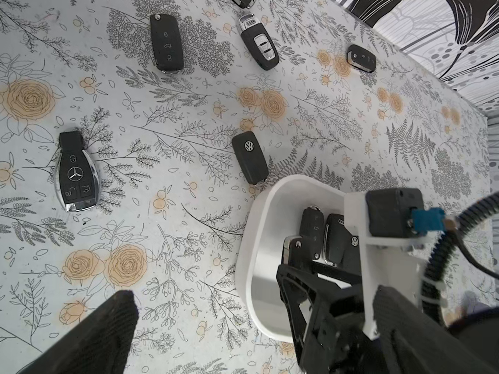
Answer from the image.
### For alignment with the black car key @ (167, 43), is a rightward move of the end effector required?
no

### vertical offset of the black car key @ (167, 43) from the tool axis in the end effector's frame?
up: 6.8 centimetres

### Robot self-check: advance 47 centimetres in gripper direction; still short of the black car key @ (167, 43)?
no

